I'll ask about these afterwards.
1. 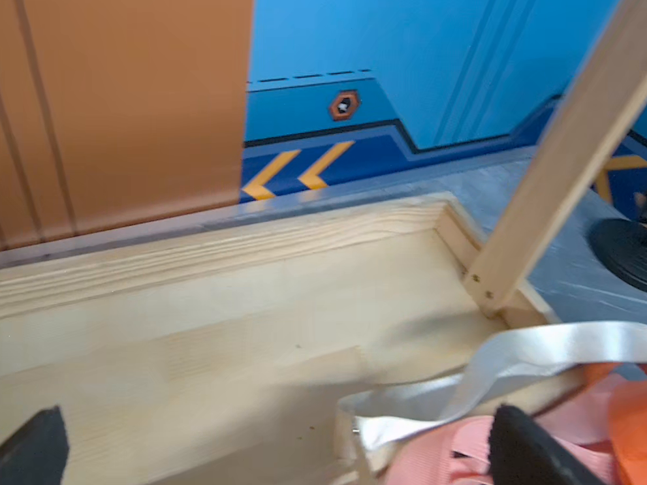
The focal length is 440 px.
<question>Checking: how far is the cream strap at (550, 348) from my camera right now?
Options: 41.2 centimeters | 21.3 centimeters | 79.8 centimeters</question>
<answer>41.2 centimeters</answer>
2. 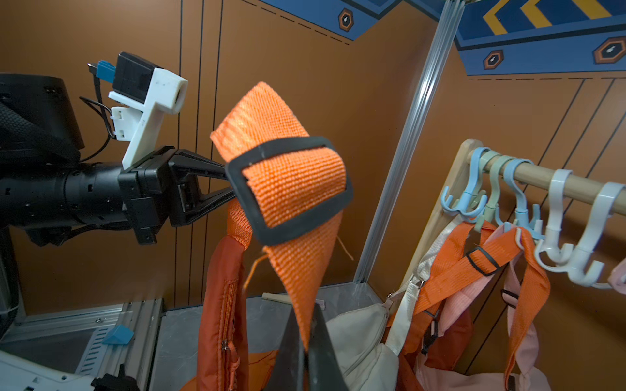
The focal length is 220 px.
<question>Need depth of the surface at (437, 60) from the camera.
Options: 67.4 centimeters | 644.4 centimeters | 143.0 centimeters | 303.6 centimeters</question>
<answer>67.4 centimeters</answer>
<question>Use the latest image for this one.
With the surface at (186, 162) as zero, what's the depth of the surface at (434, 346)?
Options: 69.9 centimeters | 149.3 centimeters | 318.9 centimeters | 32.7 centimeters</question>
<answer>32.7 centimeters</answer>
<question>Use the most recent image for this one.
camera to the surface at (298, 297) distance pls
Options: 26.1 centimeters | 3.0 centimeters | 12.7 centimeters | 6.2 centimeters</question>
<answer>6.2 centimeters</answer>
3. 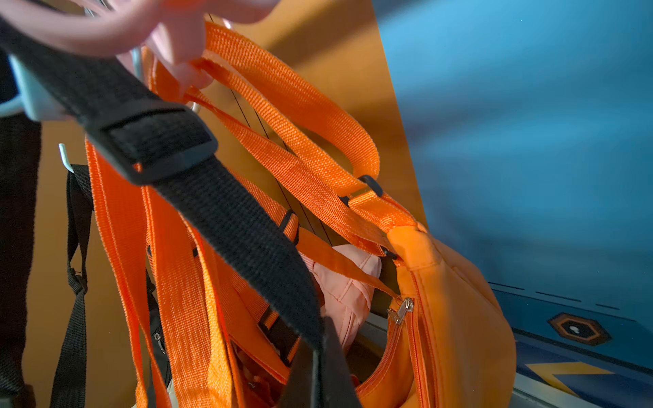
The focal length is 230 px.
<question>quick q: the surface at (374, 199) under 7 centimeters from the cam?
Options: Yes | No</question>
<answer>No</answer>
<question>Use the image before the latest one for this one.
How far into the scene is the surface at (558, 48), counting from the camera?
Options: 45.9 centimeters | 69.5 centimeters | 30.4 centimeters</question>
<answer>45.9 centimeters</answer>
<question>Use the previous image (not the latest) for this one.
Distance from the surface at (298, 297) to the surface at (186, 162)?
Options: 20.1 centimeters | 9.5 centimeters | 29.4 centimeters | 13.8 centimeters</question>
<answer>20.1 centimeters</answer>
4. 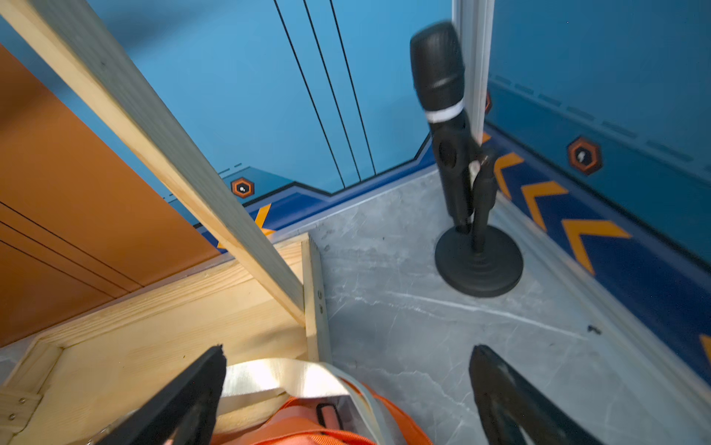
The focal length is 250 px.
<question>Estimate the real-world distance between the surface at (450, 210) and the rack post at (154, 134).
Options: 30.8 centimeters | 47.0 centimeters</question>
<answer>30.8 centimeters</answer>
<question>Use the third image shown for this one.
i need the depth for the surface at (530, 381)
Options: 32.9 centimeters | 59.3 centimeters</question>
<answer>32.9 centimeters</answer>
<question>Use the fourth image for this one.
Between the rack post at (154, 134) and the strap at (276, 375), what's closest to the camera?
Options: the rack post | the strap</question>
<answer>the rack post</answer>
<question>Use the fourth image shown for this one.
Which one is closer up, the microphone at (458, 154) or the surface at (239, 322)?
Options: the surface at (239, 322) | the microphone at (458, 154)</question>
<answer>the microphone at (458, 154)</answer>
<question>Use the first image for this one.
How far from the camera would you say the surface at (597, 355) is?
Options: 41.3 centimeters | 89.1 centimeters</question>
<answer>41.3 centimeters</answer>
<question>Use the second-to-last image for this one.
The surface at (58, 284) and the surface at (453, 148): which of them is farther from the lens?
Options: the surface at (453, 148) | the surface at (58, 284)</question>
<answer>the surface at (58, 284)</answer>
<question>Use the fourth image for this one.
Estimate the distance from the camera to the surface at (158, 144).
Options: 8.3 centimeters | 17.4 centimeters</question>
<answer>17.4 centimeters</answer>
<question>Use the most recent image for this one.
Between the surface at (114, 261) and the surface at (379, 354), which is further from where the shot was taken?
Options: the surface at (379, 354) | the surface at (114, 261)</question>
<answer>the surface at (114, 261)</answer>
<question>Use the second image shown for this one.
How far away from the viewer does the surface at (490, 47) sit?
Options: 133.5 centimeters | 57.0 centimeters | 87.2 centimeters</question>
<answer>57.0 centimeters</answer>
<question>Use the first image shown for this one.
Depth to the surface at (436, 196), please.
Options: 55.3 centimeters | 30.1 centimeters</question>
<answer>55.3 centimeters</answer>
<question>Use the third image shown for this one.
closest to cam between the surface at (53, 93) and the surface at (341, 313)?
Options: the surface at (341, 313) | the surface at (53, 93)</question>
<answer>the surface at (53, 93)</answer>
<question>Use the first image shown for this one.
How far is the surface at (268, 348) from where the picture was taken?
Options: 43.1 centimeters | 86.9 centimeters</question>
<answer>43.1 centimeters</answer>
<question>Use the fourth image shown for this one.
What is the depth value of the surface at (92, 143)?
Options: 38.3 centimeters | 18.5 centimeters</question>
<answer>38.3 centimeters</answer>
